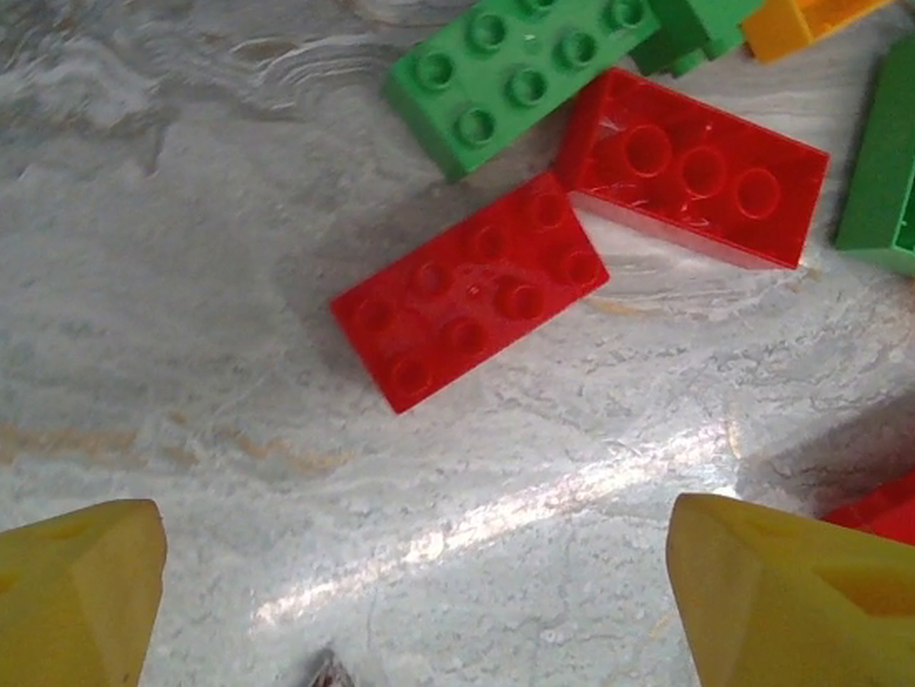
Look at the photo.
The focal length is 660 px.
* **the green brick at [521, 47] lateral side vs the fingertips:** right
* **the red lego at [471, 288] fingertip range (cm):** 7
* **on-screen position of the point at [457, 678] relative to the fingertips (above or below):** below
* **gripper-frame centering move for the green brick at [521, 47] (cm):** 3 to the right, then 6 up
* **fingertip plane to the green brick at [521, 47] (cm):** 10
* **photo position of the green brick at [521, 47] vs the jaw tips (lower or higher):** higher
